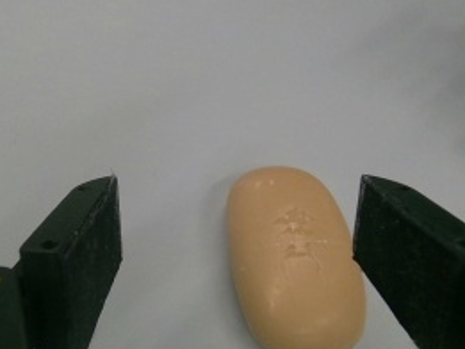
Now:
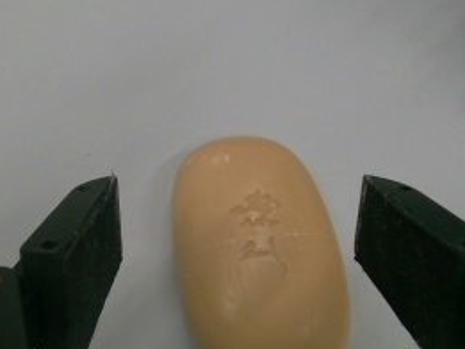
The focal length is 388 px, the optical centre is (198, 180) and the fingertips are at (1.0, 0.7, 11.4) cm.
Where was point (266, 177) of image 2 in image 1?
[301, 197]
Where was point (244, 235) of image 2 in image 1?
[286, 240]
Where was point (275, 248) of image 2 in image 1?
[310, 251]
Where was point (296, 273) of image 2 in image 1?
[327, 270]
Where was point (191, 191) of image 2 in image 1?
[243, 206]
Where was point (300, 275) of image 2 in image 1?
[329, 271]
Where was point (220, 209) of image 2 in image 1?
[267, 220]
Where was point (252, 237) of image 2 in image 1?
[292, 242]
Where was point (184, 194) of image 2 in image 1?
[237, 208]
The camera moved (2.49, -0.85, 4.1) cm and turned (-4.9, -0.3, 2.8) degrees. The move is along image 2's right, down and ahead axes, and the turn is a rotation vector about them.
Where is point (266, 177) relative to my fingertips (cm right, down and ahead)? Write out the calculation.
Match in image 1: (301, 197)
Lens distortion: small
With the camera's turn undone = (301, 197) rotated by (4.9, 0.3, -2.8) degrees = (303, 159)
Parallax in x = 303 - 266 = 37 px
Pixels from centre = 303 - 198 = 105 px
Depth = (focal length × move right - pixels from centre × move ahead) / parallax = (388 × 2.49 - 105 × 4.1) / 37 = (966.12 - 430.5) / 37 = 535.62 / 37 = 14.5 cm
Right of the camera = (x - centre x) × depth / focal length = (266 - 198) × 14.5 / 388 = 2.5 cm
Down from the camera = (y - centre y) × depth / focal length = (177 - 180) × 14.5 / 388 = -0.1 cm
From the fingertips = (right, down, depth) - fingertips = (2.5, -0.1, 14.5) - (1.0, 0.7, 11.4) = (1.5, -0.8, 3.1) cm
Would the fingertips close on that exact spot? no
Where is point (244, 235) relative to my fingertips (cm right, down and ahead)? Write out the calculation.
Match in image 1: (286, 240)
Lens distortion: small
With the camera's turn undone = (286, 240) rotated by (4.9, 0.3, -2.8) degrees = (289, 202)
Parallax in x = 289 - 244 = 45 px
Pixels from centre = 289 - 198 = 91 px
Depth = (focal length × move right - pixels from centre × move ahead) / parallax = (388 × 2.49 - 91 × 4.1) / 45 = (966.12 - 373.1) / 45 = 593.02 / 45 = 13.2 cm
Right of the camera = (x - centre x) × depth / focal length = (244 - 198) × 13.2 / 388 = 1.6 cm
Down from the camera = (y - centre y) × depth / focal length = (235 - 180) × 13.2 / 388 = 1.9 cm
From the fingertips = (right, down, depth) - fingertips = (1.6, 1.9, 13.2) - (1.0, 0.7, 11.4) = (0.6, 1.2, 1.8) cm
Would the fingertips close on that exact spot? maybe
